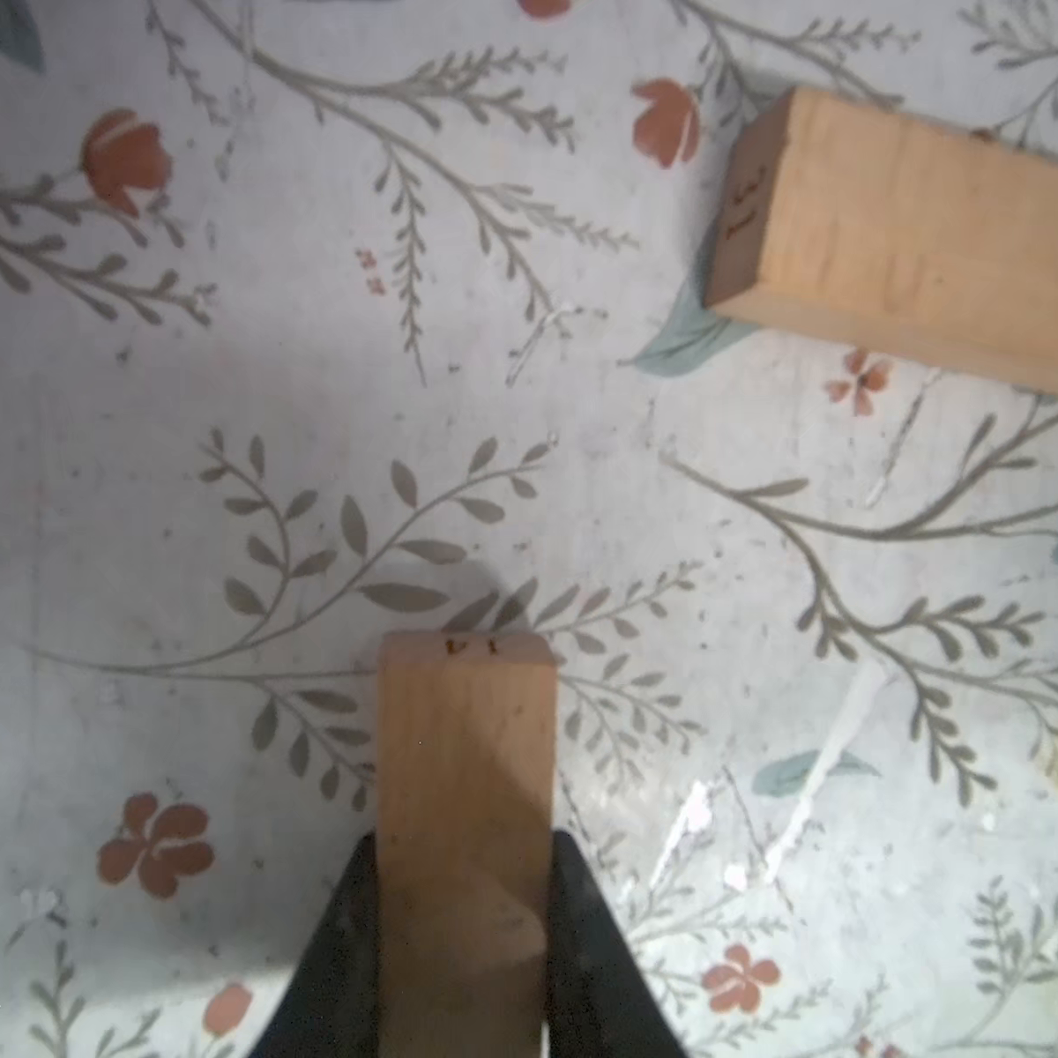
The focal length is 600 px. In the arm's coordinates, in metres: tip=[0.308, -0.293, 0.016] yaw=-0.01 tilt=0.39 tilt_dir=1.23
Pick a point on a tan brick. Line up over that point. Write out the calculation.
Tan brick: at (468, 733)
Where the gripper would land: (458, 874)
Offset right in the picture ≈ 0.001 m
Offset up in the picture ≈ 0.026 m
Picture right, in the arm's axes = (cos(yaw), sin(yaw)) = (cos(-0.01), sin(-0.01)) = (1.000, -0.010)
Picture up, in the arm's axes = (-sin(yaw), cos(yaw)) = (0.010, 1.000)
Move = offset right * picture right + offset up * picture up = 0.001 * (1.000, -0.010) + 0.026 * (0.010, 1.000) = (0.001, 0.026) m
New position = tip + move = (0.308, -0.293) + (0.001, 0.026) = (0.309, -0.267) m
Distance to move = sqrt(0.001^2 + 0.026^2) = 0.026 m
Lined up already (within 0.02 m)? 0.026 >= 0.02, so no
